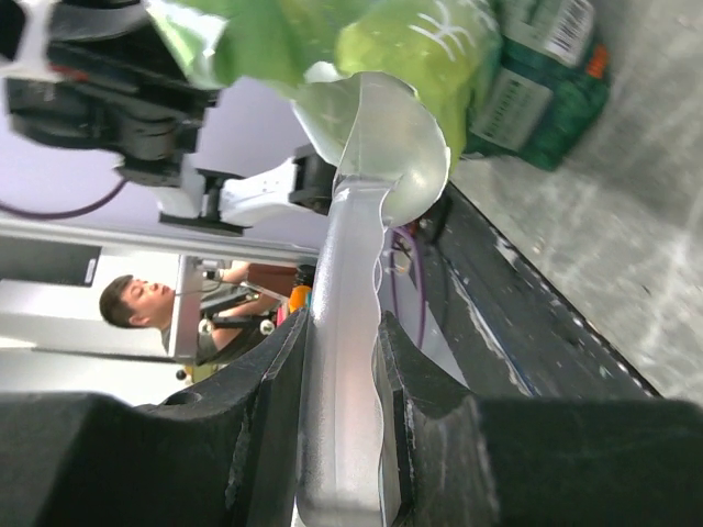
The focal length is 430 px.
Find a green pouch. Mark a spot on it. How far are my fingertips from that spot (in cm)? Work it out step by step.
Where the fingertips would meet: at (344, 314), depth ~ 14.9 cm
Green pouch: at (553, 81), depth ~ 24.7 cm
Forward = object depth - fingertip depth = 24.7 - 14.9 = 9.8 cm
Right of the fingertips ~ 11.7 cm
Down from the fingertips ~ -12.2 cm
Straight-line distance = sqrt(forward**2 + right**2 + down**2) = sqrt(9.8**2 + 11.7**2 + (-12.2)**2) = 19.5 cm
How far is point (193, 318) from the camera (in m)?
0.99
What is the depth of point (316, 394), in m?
0.12
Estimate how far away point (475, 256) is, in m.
0.38
